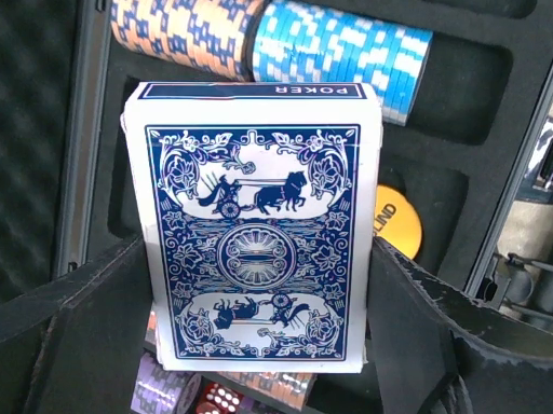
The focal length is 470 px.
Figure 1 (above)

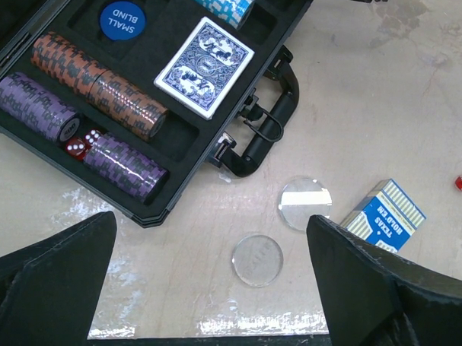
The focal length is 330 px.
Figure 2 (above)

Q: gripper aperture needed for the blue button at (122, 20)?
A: 49 mm.
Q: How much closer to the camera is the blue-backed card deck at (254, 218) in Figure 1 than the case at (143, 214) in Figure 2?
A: 187 mm.
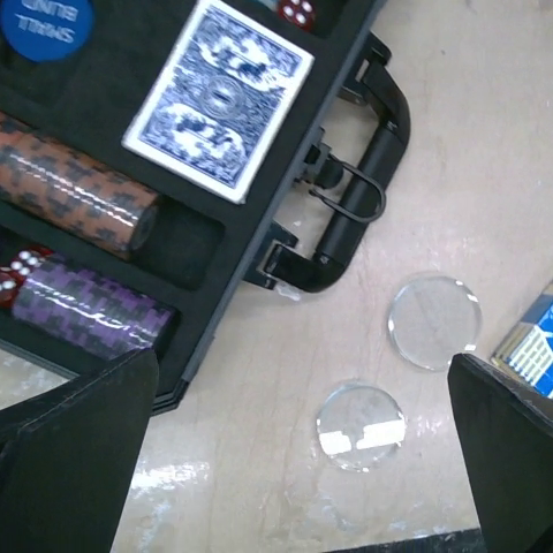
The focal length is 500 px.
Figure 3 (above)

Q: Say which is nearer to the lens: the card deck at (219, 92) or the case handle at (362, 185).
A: The card deck.
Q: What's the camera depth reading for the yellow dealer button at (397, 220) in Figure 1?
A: 224 mm.
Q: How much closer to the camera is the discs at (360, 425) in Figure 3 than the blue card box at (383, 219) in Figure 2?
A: 54 mm.
